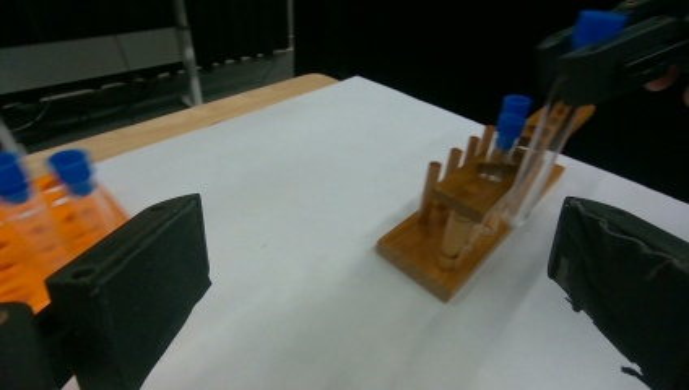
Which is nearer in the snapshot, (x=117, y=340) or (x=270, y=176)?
(x=117, y=340)

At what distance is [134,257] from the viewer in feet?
0.20

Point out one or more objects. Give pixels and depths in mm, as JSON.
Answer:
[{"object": "wooden rack", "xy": [470, 215], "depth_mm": 207}]

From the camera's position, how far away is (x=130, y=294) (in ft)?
0.20

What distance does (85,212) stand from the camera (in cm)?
17.9

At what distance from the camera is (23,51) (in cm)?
126.7

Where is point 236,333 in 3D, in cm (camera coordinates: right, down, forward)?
(-6.9, 8.8, 22.3)

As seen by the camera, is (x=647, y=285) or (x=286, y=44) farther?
(x=286, y=44)

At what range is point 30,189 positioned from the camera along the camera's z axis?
160mm

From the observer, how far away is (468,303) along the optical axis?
0.26m

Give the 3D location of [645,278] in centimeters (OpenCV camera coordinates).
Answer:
(5.4, 1.5, 6.3)

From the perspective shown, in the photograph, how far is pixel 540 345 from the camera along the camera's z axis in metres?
0.23

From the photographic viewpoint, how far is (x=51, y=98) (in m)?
1.73

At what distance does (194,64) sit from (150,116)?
0.34 meters

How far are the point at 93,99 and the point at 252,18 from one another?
1068 mm

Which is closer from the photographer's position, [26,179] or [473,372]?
[26,179]

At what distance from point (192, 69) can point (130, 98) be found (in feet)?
1.52
